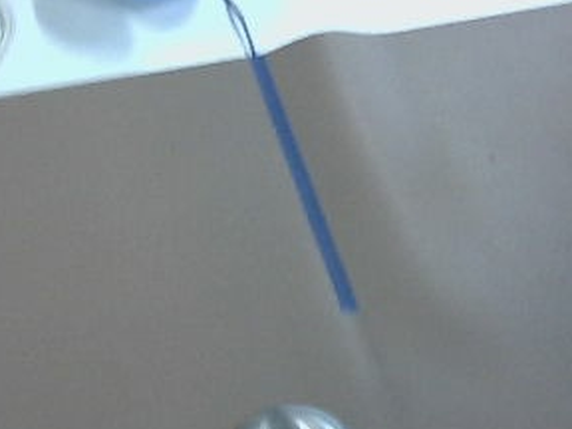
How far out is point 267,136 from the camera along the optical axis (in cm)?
57.4

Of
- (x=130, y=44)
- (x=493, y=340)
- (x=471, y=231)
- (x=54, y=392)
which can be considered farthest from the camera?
(x=130, y=44)

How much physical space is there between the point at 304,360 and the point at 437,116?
196mm

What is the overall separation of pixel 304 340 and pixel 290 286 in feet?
0.110

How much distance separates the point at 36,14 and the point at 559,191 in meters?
0.446

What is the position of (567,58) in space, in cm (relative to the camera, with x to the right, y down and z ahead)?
(19.0, -10.6, 63.7)

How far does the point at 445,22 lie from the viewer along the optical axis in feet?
2.124

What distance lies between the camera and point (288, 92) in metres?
0.595

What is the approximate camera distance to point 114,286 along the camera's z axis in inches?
19.85

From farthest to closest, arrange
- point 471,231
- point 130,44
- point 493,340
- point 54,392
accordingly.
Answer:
point 130,44 > point 471,231 > point 493,340 > point 54,392

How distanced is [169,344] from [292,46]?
23.2cm

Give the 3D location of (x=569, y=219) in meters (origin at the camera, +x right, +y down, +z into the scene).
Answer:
(0.167, 0.003, 0.560)

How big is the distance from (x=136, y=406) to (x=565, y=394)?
223mm

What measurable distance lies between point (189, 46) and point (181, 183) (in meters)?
0.245

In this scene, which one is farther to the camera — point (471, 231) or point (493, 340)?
point (471, 231)

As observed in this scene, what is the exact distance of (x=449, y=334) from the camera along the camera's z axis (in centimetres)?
50.8

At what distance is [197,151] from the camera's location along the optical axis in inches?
22.13

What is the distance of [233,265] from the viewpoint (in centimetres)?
51.9

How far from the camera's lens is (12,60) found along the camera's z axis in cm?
73.1

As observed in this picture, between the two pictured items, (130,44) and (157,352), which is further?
(130,44)

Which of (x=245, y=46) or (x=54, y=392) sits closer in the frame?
(x=54, y=392)

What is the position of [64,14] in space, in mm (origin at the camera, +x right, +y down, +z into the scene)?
(-186, -168, 764)

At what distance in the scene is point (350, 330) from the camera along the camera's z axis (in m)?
0.503
